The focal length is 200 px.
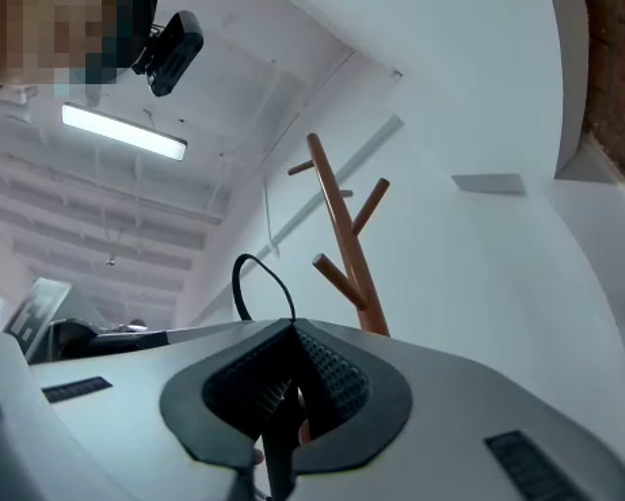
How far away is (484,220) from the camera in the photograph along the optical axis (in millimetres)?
548

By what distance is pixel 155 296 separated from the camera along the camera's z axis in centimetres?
445.8

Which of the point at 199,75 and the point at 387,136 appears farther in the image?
the point at 199,75

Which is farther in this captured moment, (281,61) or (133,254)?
(133,254)

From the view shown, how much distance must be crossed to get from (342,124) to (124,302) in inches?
258.27

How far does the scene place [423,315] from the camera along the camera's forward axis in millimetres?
672

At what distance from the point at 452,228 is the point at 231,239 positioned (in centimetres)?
221.1

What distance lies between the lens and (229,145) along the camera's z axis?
74.48 inches

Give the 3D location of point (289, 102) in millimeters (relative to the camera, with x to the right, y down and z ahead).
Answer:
(-204, -1346, 1564)

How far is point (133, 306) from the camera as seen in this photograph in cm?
454.7

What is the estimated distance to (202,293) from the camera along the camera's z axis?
3.02 metres

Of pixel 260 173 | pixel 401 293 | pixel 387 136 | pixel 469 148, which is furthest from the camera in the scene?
pixel 260 173

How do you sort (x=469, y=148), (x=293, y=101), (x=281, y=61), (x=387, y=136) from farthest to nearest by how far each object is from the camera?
(x=293, y=101) > (x=281, y=61) > (x=387, y=136) > (x=469, y=148)

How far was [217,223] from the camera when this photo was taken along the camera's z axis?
293.4 centimetres

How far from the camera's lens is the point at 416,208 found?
29.33 inches

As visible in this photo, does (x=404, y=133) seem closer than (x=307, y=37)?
Yes

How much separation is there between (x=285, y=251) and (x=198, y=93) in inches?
62.10

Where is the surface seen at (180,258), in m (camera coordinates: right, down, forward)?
(-2.734, 0.244, 3.851)

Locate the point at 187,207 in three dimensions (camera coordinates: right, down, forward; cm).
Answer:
(-169.5, -54.7, 245.5)

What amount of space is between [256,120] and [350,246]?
6.336 feet

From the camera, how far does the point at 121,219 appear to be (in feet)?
8.57

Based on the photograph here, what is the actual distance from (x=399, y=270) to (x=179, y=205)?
107.95 inches

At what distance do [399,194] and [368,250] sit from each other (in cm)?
27.9
